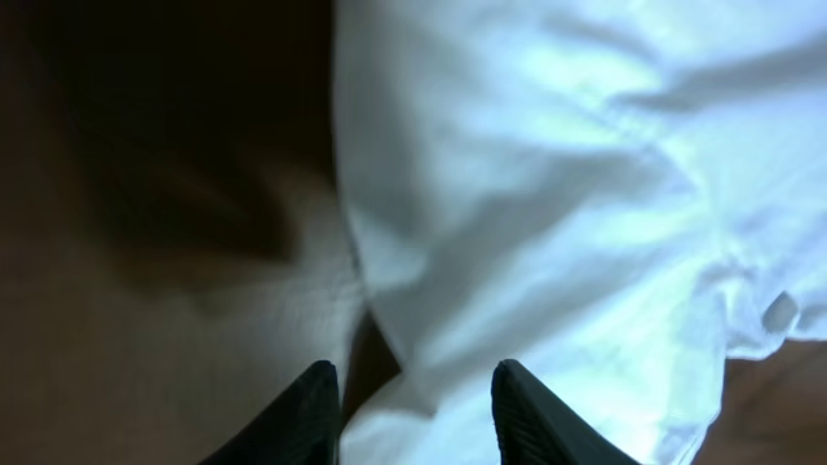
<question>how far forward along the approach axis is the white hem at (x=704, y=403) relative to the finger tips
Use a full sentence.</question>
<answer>Along the tool axis, the white hem at (x=704, y=403) sits beyond the tool tip by 72 mm.</answer>
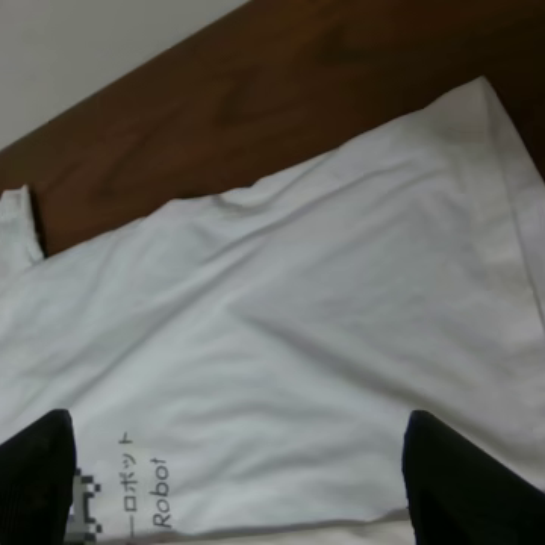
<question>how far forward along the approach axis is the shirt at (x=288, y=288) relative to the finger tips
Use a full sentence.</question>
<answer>Along the tool axis, the shirt at (x=288, y=288) sits beyond the tool tip by 235 mm.</answer>
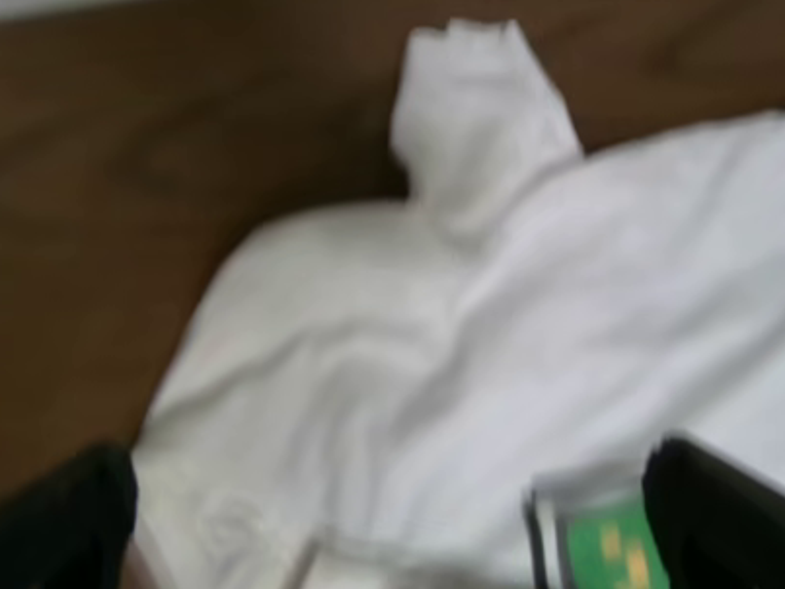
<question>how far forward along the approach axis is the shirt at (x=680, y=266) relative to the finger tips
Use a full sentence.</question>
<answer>Along the tool axis, the shirt at (x=680, y=266) sits beyond the tool tip by 232 mm.</answer>
